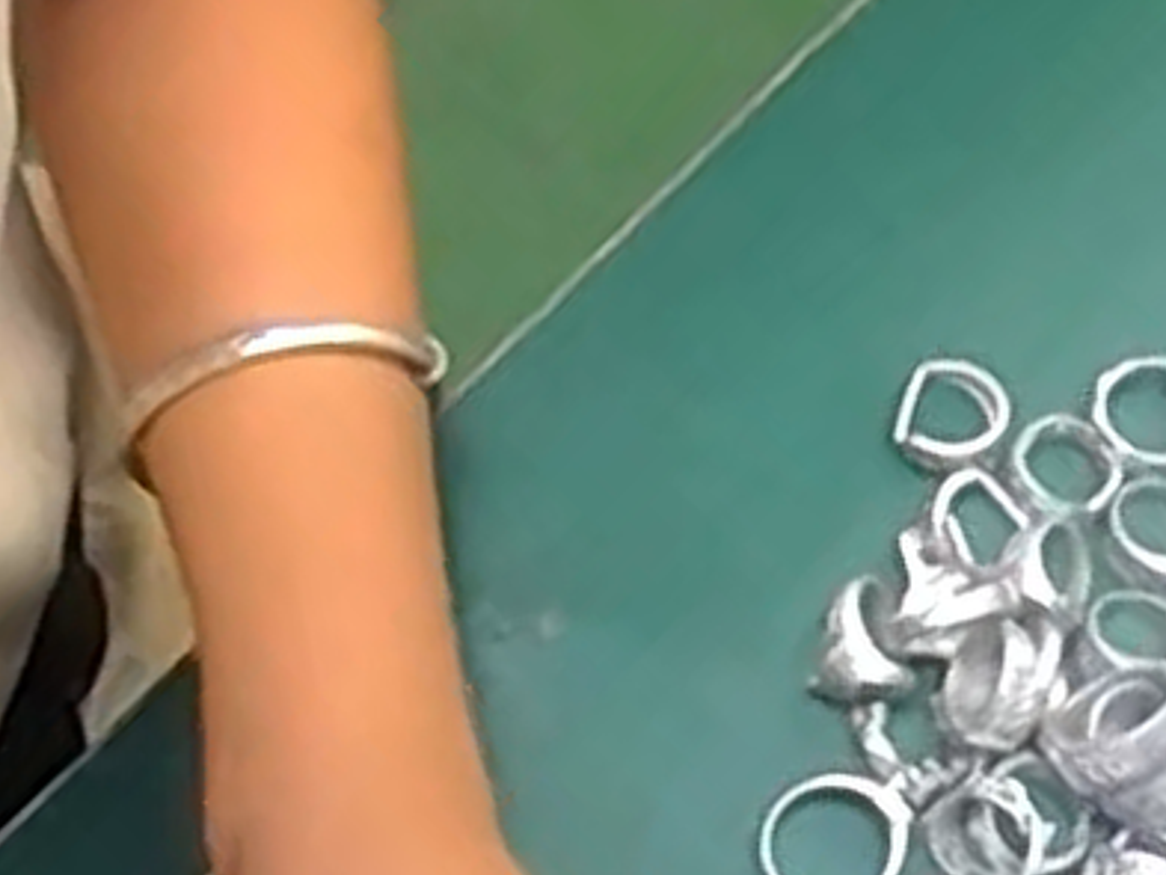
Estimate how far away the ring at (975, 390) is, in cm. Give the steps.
Endpoints: (894, 413), (1012, 413)
True size ~ 2.4 cm
Apparent size = 1012 - 894 = 118 px
Focal length ~ 2000 px
Depth = focal length * true size / apparent size = 2000 * 2.4 / 118 = 40.7 cm
